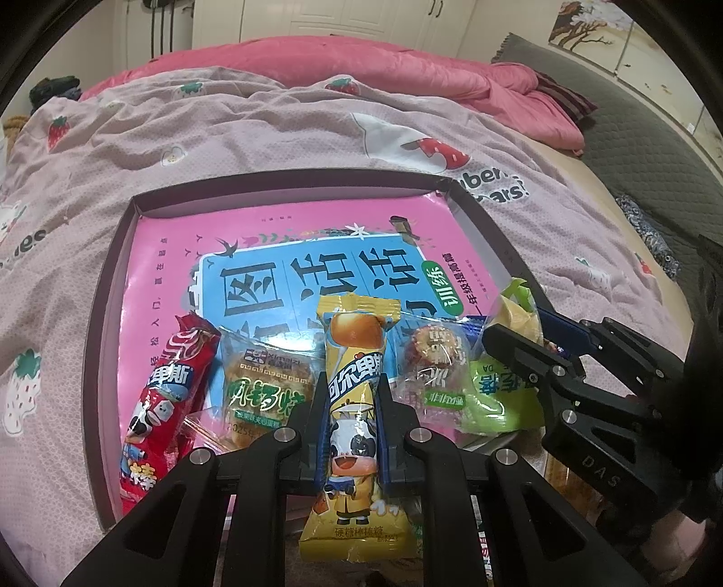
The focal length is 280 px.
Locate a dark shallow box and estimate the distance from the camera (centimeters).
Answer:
(289, 185), 21.0 centimeters

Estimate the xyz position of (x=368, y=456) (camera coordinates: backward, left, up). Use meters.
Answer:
(-0.081, -0.004, -0.047)

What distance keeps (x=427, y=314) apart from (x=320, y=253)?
3.35 inches

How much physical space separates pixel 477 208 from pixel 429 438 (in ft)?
0.751

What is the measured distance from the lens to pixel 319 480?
6.6 centimetres

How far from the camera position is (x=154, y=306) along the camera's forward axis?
0.469ft

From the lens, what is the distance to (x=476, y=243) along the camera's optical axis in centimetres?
23.5

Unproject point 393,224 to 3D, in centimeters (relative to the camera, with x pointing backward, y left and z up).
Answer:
(-22.9, -3.2, 7.2)

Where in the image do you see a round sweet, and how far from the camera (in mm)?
(434,356), 129 mm

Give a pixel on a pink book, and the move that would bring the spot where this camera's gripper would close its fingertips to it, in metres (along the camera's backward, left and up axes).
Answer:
[280, 235], offset (-0.066, 0.055, 0.090)

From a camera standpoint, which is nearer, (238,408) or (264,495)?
(264,495)

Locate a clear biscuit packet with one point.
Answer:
(267, 384)

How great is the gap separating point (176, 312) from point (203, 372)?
0.052 m

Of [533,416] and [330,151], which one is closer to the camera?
[533,416]

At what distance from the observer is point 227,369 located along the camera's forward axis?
4.48 inches

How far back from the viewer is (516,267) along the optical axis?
20.6cm

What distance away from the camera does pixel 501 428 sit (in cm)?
11.8

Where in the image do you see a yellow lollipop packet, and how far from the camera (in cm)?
[355, 397], 9.2 cm

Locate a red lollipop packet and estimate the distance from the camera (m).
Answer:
(167, 397), 0.099 m

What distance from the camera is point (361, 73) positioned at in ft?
1.446

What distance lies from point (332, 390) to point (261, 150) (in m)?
0.260

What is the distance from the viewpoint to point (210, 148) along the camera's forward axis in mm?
237

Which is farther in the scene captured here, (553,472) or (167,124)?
(167,124)
